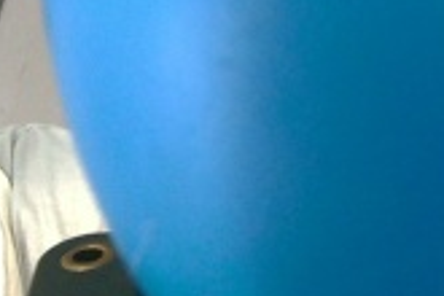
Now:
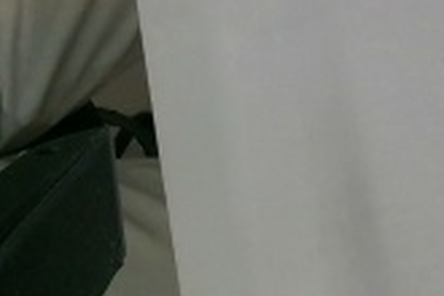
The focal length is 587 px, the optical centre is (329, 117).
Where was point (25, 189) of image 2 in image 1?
on the gripper
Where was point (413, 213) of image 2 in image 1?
out of view
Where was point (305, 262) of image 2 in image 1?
out of view
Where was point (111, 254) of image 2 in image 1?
on the gripper
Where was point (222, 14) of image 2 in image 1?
out of view
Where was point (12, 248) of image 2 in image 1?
on the gripper
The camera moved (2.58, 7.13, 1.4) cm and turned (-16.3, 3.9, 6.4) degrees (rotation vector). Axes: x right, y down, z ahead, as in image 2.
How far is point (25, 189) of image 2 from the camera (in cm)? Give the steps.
In image 1: it moves with the camera, so can't triangulate
Depth ≈ 7.2 cm
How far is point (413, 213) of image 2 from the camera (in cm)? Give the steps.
In image 1: out of view, so can't triangulate
Depth ≈ 25.5 cm
